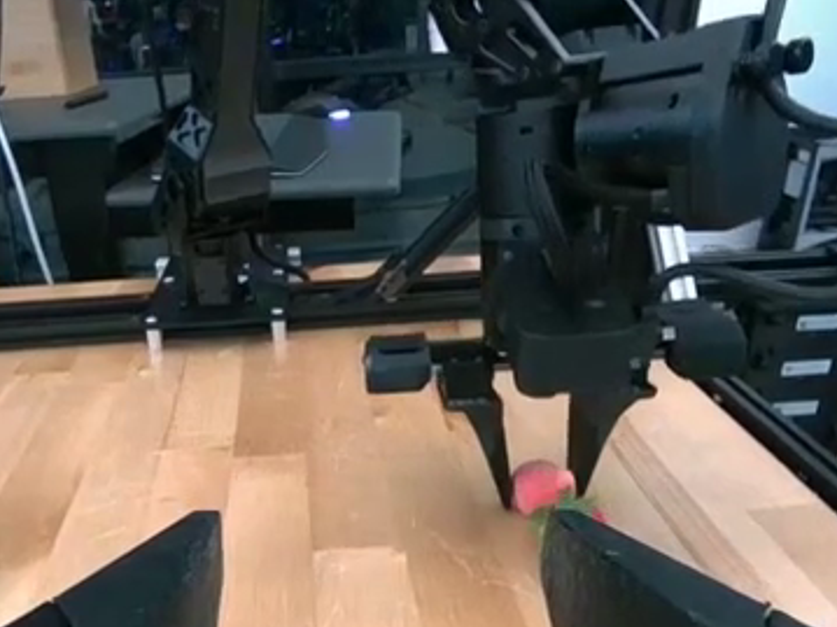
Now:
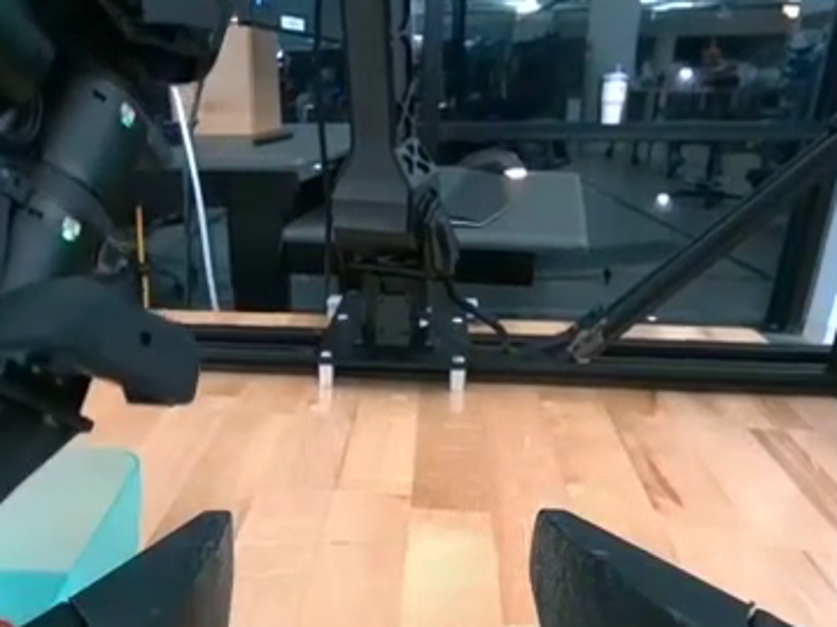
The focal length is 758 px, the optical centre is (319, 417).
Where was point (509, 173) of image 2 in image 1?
[333, 116]
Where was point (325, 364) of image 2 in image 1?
[152, 330]
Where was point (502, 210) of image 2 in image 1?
[321, 157]
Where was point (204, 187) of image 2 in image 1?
[18, 157]
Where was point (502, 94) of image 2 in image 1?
[340, 25]
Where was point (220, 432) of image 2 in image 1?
[51, 409]
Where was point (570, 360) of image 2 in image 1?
[379, 300]
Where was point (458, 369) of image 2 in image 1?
[278, 320]
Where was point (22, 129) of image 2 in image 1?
moved
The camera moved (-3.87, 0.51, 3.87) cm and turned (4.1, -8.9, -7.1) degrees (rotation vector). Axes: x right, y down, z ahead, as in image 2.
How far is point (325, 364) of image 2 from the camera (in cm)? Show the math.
Match in image 1: (152, 330)
Lens distortion: small
Corrected for the turn = (152, 330) rotated by (-4.1, 8.9, 7.1) degrees = (281, 374)
Shift in x = 281 − 325 = -44 px
Pixels from centre = 281 − 319 = -38 px
Depth = (focal length × move right − pixels from centre × move ahead) / shift = (758 × (-3.87) − (-38) × 3.87) / (-44) = (-2933.46 − (-147.06)) / (-44) = -2786.4 / (-44) = 63.3 cm
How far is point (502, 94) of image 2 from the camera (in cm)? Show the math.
Match in image 1: (340, 25)
Lens distortion: small
Corrected for the turn = (340, 25) rotated by (-4.1, 8.9, 7.1) degrees = (501, 97)
Shift in y = 97 − 94 = 3 px, too small to triangulate
Estimated depth ≈ 334.4 cm
